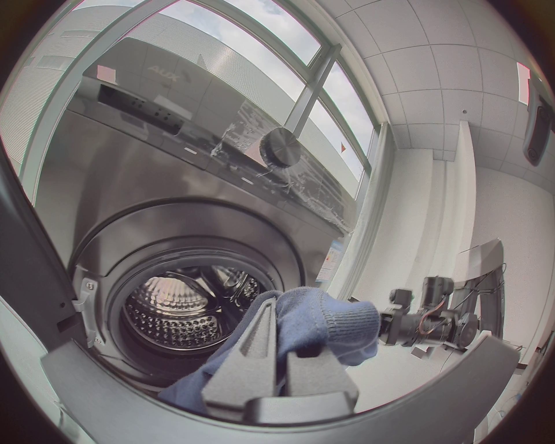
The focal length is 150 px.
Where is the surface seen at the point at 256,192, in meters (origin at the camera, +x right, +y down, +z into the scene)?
(-0.029, -0.040, 0.207)

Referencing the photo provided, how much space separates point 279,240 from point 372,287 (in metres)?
2.354

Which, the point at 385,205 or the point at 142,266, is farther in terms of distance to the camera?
the point at 385,205

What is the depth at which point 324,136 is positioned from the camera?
51.87 inches

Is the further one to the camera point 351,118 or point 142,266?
point 351,118

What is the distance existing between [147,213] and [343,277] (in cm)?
191.4

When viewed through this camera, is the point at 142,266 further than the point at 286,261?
No

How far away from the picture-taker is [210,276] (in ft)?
1.609

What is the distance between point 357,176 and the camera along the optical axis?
1906 mm

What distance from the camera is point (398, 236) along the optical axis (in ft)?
6.100

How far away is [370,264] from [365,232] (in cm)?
70.5

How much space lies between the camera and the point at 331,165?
1.473 metres

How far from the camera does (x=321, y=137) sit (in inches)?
50.56

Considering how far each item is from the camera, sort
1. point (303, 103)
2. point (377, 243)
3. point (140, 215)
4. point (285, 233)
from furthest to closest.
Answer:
point (377, 243) > point (303, 103) > point (285, 233) > point (140, 215)

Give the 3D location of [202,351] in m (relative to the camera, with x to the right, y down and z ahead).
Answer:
(-0.190, 0.330, 0.280)

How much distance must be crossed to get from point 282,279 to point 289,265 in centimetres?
3.4

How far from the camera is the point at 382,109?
1.548m

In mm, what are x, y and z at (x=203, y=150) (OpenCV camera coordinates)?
(-84, -82, 153)

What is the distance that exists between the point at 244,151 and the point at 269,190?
0.215 feet

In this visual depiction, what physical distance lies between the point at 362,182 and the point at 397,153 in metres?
1.190

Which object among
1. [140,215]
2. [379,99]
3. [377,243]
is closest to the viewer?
[140,215]

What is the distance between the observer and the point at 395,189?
80.28 inches

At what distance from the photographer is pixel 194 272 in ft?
1.481
